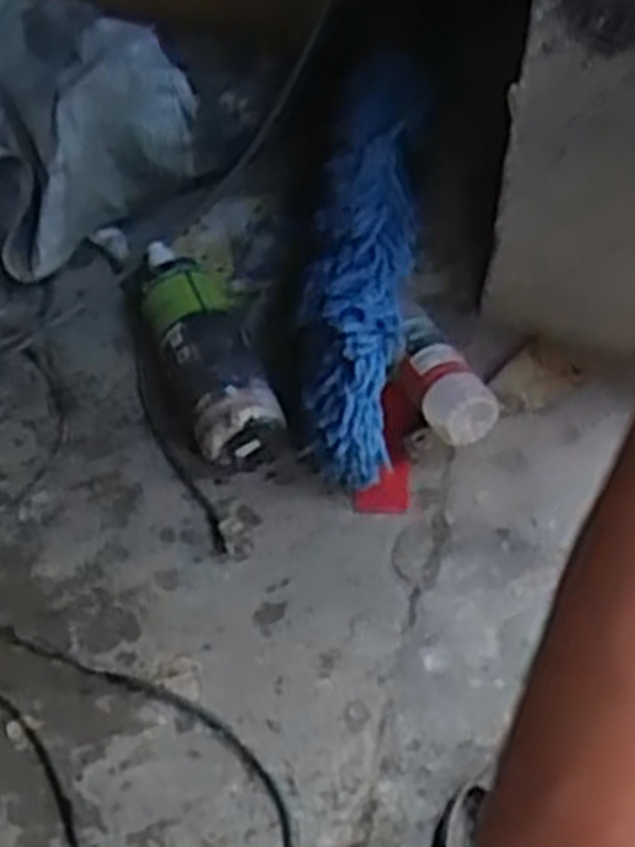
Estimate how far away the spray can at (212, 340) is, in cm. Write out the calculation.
Edge pixels: (154, 241), (253, 466)
Actual size ≈ 23.6 cm
Apparent size = √((253 − 154)² + (466 − 241)²) = 246 px
Focal length ≈ 1200 px
Distance from the camera = focal length × actual size / apparent size = 1200 × 23.6 / 246 = 115.1 cm
